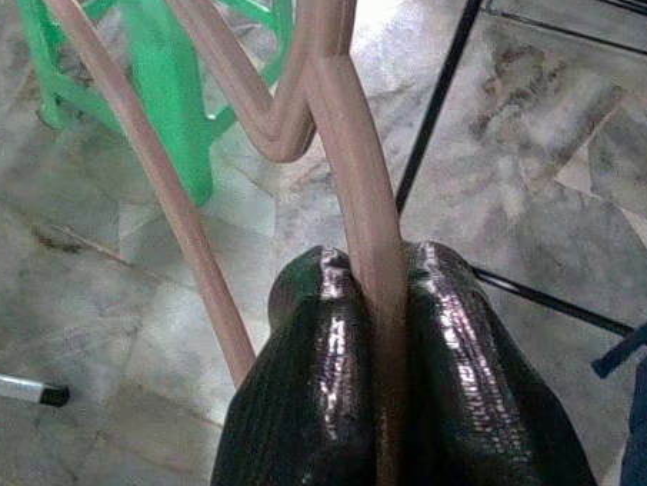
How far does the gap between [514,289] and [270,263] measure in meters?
0.37

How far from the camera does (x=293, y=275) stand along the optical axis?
0.267ft

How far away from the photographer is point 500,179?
97.8cm

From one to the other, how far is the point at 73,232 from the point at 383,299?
0.86 m

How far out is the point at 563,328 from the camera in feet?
2.80

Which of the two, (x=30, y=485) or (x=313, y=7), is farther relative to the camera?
(x=30, y=485)

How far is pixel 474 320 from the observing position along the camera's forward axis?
71 mm

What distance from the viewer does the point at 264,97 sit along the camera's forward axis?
114mm

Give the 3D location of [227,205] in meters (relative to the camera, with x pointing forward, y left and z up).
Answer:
(0.899, 0.147, 0.059)

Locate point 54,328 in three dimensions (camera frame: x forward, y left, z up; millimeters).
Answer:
(784, 361, -114)

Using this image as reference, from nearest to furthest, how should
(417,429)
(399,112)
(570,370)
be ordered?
1. (417,429)
2. (570,370)
3. (399,112)

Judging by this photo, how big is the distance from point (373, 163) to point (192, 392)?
73.5 cm

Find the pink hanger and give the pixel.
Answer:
(334,150)

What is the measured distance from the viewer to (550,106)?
107.4 cm

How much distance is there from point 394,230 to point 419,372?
1.9 cm

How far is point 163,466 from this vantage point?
716mm

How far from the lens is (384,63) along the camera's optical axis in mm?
1090

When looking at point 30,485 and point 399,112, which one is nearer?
point 30,485
